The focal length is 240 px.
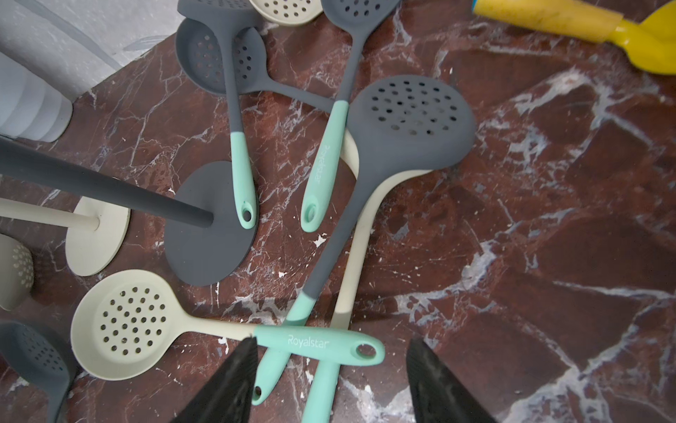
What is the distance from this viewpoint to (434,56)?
0.235 meters

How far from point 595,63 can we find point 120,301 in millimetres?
501

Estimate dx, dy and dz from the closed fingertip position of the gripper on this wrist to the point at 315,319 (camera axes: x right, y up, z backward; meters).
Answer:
(-0.014, -0.040, -0.121)

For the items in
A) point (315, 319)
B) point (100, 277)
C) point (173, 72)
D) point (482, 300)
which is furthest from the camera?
point (173, 72)

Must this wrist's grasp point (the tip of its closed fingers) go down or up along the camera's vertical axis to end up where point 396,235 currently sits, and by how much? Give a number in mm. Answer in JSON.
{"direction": "up", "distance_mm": 32}

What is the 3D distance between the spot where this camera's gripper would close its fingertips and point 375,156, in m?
0.122

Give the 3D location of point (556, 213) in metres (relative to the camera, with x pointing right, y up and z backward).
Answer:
(0.167, -0.001, -0.175)

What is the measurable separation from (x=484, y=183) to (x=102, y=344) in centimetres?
41.6

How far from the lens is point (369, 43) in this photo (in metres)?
0.265

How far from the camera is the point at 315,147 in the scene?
0.259 meters

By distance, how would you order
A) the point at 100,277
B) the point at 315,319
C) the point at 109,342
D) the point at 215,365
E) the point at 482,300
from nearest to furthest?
the point at 482,300, the point at 315,319, the point at 215,365, the point at 109,342, the point at 100,277

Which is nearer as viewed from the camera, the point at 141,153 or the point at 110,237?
the point at 110,237

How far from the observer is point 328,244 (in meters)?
0.188

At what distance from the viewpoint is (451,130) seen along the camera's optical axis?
17.2 centimetres

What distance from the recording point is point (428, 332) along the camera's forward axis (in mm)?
185

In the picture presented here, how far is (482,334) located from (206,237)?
0.922 feet

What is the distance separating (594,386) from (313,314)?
0.195 meters

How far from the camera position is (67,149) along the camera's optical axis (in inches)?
17.50

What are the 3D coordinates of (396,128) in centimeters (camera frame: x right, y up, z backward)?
(4.9, 5.9, -17.6)

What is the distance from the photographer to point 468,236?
0.625 feet

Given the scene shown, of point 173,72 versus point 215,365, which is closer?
point 215,365

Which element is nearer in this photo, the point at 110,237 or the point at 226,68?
the point at 226,68

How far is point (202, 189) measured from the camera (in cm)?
29.6

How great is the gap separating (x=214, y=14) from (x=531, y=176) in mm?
357

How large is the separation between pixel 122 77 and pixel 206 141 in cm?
28.1

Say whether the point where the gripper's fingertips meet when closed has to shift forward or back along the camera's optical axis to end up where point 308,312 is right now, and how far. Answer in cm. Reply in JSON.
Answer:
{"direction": "forward", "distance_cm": 10.0}

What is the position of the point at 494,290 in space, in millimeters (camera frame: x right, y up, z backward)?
(123, -54, -177)
